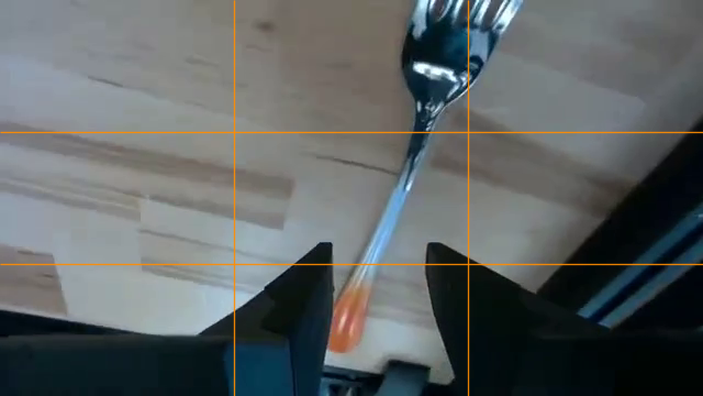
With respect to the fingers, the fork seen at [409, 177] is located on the right.
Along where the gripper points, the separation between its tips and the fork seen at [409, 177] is twenty-nine millimetres.
